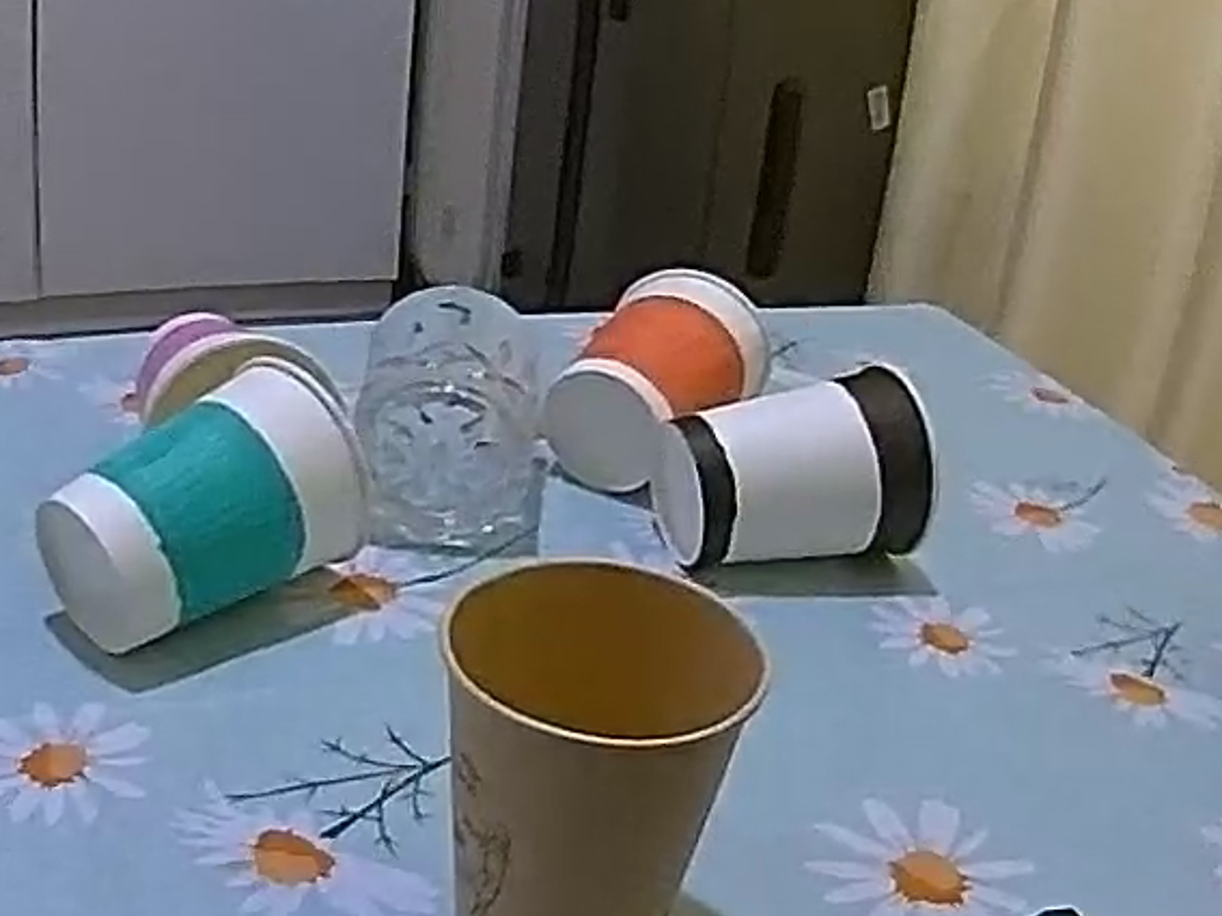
Query: Starting from the teal-banded cup @ (203, 537), which way in the image do you go to reach the tan paper cup @ (595, 774): up or down?
Result: Down
Query: Does sliding the tan paper cup @ (595, 774) across to the black-and-white cup @ (800, 468) bring it closer to the camera or take it farther from the camera?
Result: Farther
Query: In comparison with the black-and-white cup @ (800, 468), is the pink cup @ (203, 365) positioned left or right in the photo?
Result: Left
Query: Is the gripper opening of 3.2 cm wide enough to fit around the teal-banded cup @ (203, 537)?
Result: No
Query: Say right or left: which way should the teal-banded cup @ (203, 537) move to be centred horizontally in this photo?
Result: Right
Query: Which direction, right or left, gets the pink cup @ (203, 365) over to the tan paper cup @ (595, 774)?
Result: Right
Query: Please state how far the orange cup @ (660, 376) has to travel left/right, up/down and forward/back, in directions relative to the camera, to get to the tan paper cup @ (595, 774). I need it in cm.
Result: Left 5.1 cm, then down 11.4 cm, then back 25.7 cm
Query: Image question: is the teal-banded cup @ (203, 537) up or down from the pink cup @ (203, 365)?
Result: Down
